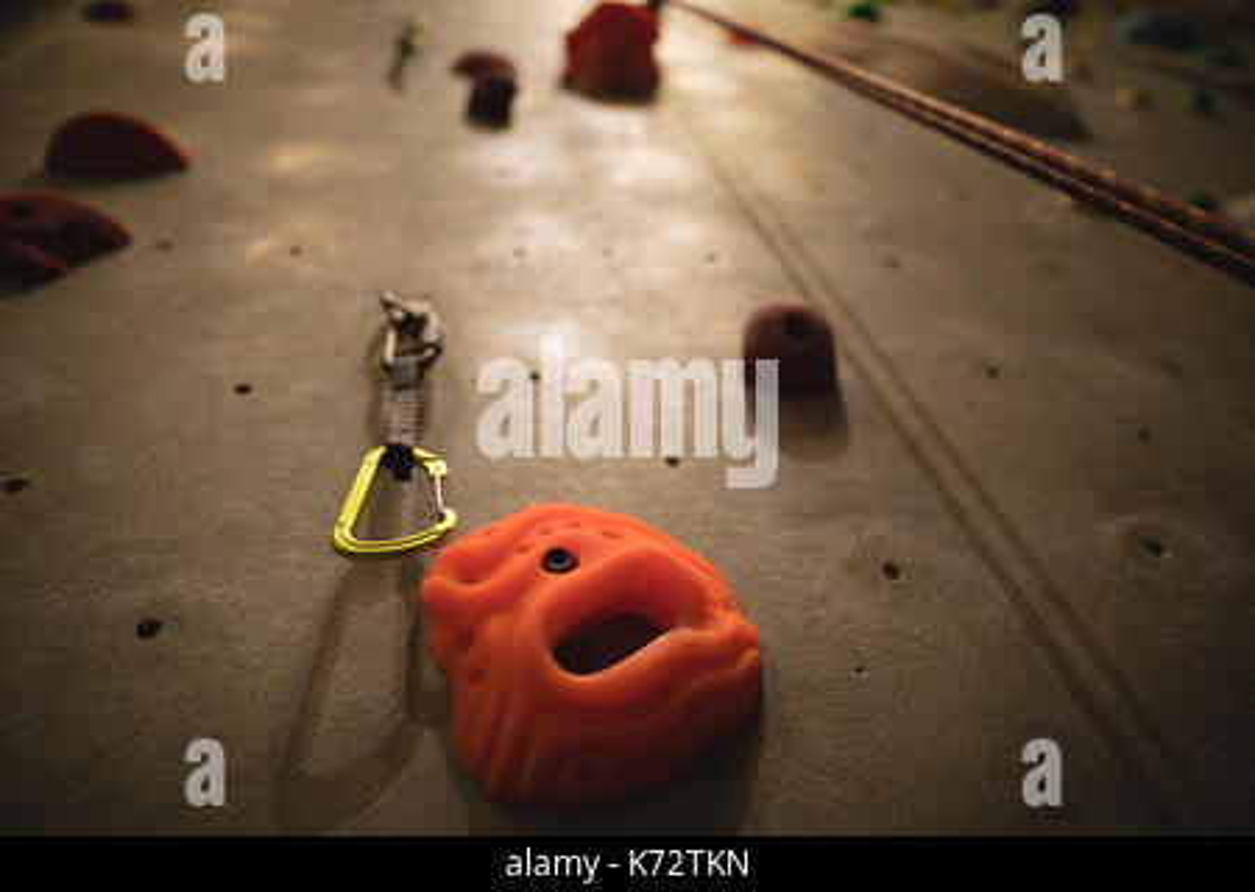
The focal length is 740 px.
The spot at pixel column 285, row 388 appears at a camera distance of 22.7 in.
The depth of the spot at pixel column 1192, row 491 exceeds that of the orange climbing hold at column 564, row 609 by 7.9 in.
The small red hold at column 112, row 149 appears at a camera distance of 30.2 in.
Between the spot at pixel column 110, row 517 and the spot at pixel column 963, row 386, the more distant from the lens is the spot at pixel column 963, row 386.
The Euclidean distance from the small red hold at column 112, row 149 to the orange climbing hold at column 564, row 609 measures 29.0 in.
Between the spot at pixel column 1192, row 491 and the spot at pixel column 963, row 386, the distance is 7.6 in.
